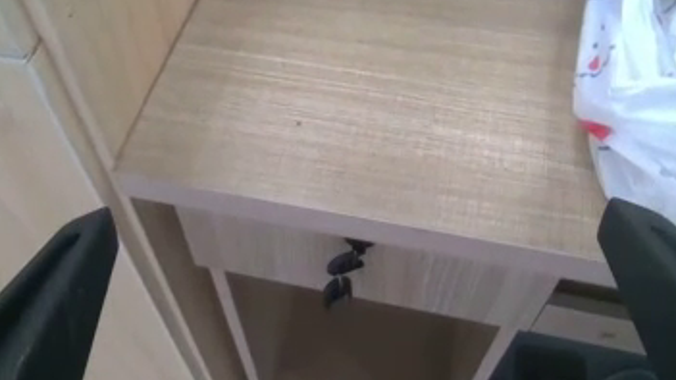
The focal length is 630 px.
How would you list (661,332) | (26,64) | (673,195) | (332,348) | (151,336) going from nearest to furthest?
1. (661,332)
2. (26,64)
3. (673,195)
4. (151,336)
5. (332,348)

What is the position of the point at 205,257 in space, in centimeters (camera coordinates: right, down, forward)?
(-11.2, 5.7, 52.0)

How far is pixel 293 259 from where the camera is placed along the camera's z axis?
48.6 cm

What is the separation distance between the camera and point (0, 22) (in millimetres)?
313

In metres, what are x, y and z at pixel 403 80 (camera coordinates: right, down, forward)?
(0.046, -0.078, 0.477)

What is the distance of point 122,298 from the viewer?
0.56 metres

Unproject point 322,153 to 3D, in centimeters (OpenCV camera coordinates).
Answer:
(-1.2, -2.3, 43.4)

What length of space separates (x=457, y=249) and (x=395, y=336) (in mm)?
578

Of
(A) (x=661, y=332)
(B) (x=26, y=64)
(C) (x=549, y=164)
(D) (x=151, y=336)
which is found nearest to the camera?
(A) (x=661, y=332)

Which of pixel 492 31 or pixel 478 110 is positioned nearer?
pixel 478 110

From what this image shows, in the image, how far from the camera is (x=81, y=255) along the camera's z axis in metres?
0.11

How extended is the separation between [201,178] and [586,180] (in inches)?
9.89

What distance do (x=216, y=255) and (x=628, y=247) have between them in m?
0.42

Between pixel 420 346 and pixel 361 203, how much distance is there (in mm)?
594

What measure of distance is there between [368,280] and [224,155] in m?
0.15

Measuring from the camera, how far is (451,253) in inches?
16.21

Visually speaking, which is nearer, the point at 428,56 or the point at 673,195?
the point at 673,195

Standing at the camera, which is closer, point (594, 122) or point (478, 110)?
point (594, 122)

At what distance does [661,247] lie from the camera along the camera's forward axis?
11.4 cm

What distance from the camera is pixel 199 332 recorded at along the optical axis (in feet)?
2.16

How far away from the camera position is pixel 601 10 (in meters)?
0.42

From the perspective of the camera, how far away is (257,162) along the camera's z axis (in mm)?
428

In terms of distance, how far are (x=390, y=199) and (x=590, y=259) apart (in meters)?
0.13
